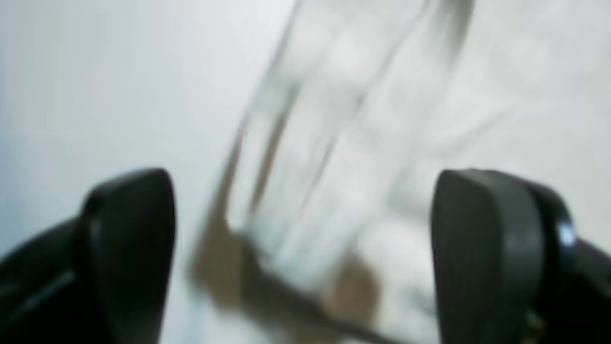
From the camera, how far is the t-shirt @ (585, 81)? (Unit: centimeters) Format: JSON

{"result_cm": 16.1}

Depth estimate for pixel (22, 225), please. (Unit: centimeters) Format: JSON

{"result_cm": 14.7}

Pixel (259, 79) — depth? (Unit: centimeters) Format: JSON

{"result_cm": 15.3}

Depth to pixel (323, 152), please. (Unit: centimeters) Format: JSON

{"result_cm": 14.7}

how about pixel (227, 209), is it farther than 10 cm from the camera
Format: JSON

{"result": true}

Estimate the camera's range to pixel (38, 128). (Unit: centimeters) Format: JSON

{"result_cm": 14.8}

